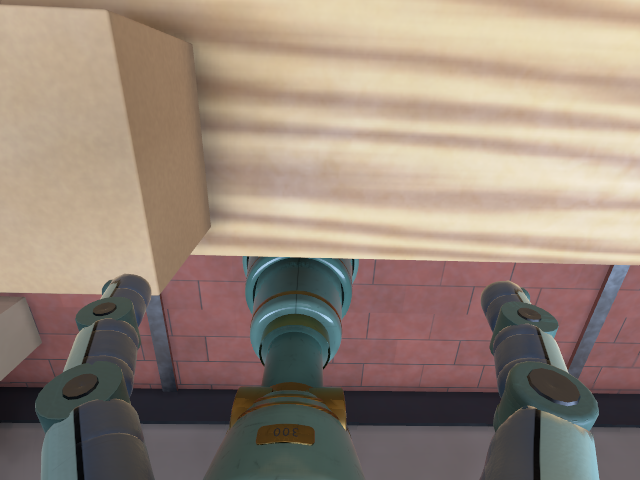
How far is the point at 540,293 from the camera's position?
149.6 cm

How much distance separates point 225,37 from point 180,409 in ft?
5.582

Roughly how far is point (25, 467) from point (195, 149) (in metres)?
1.763

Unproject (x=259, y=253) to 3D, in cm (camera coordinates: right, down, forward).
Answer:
(-7.1, 1.6, 39.2)

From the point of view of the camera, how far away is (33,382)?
64.87 inches

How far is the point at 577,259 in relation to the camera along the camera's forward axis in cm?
40.4

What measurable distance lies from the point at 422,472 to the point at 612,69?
5.036ft

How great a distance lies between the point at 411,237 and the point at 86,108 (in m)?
0.317

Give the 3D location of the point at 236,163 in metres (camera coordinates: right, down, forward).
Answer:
(-0.087, -0.080, 0.350)

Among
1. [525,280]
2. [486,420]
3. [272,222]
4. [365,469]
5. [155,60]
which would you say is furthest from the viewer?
[486,420]

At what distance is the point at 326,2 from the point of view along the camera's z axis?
0.295 m

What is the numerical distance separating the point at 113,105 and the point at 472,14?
30.4 centimetres

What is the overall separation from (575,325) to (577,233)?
1.538 metres

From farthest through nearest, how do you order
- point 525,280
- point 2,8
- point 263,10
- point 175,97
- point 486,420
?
point 486,420
point 525,280
point 263,10
point 175,97
point 2,8

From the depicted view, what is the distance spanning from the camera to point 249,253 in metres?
0.392

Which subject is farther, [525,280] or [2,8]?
[525,280]

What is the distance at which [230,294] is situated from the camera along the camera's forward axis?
57.73 inches

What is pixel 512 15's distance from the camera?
0.990ft

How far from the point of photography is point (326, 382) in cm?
168.5

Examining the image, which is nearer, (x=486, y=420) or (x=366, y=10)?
(x=366, y=10)

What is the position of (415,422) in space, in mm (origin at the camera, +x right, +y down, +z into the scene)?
(443, 846, 1557)

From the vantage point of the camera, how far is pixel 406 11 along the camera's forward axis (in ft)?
0.981
